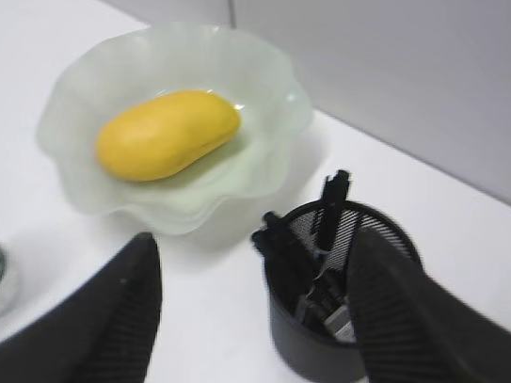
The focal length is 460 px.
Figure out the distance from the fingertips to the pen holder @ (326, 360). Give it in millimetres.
146 millimetres
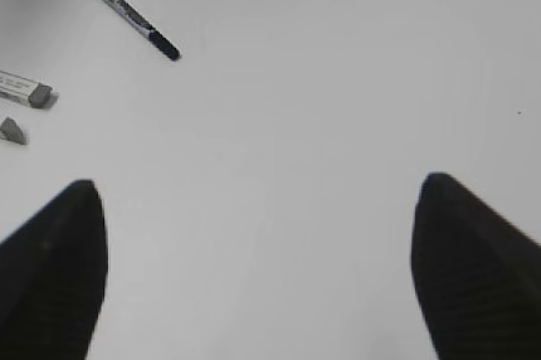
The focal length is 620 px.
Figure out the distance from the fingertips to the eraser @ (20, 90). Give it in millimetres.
352 millimetres
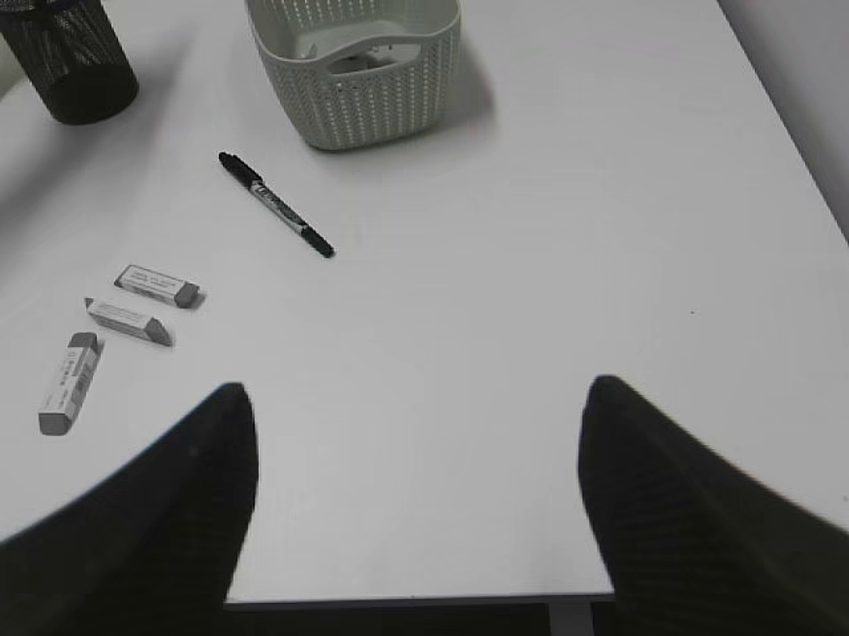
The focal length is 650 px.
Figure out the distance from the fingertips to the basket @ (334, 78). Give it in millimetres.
397 millimetres
